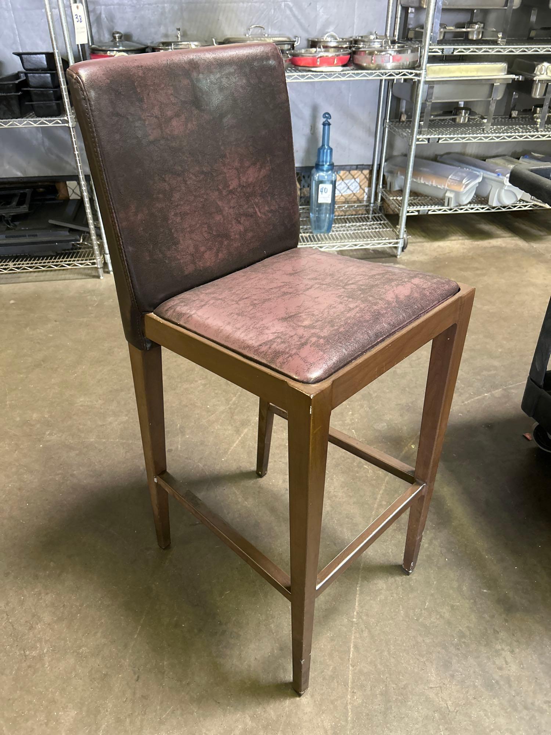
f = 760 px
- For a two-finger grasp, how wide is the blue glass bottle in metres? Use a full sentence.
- The true width of the blue glass bottle is 0.10 m.
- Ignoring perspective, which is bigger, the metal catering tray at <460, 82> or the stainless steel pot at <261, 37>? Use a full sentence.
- Regardless of how they appear in the image, the bigger of the metal catering tray at <460, 82> and the stainless steel pot at <261, 37> is the metal catering tray.
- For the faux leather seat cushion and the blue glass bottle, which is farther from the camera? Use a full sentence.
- Of the two, the faux leather seat cushion and the blue glass bottle, the farther is the blue glass bottle.
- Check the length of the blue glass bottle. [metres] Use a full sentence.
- The physical length of the blue glass bottle comes to roughly 0.49 m.
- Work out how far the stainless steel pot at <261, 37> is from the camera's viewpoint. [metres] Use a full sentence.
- The distance from the camera to the stainless steel pot at <261, 37> is 2.76 m.
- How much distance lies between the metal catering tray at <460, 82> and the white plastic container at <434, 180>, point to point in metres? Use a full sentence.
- The actual distance between the metal catering tray at <460, 82> and the white plastic container at <434, 180> is close to 0.40 m.
